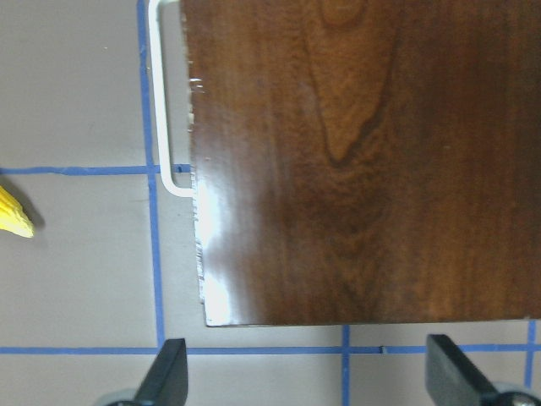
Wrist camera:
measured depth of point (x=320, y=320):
0.288 meters.
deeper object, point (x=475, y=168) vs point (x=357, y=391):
Point (x=357, y=391).
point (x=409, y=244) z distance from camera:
0.280 meters.
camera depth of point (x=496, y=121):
0.268 meters.
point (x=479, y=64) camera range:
0.263 meters.
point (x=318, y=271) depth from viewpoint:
0.284 meters.
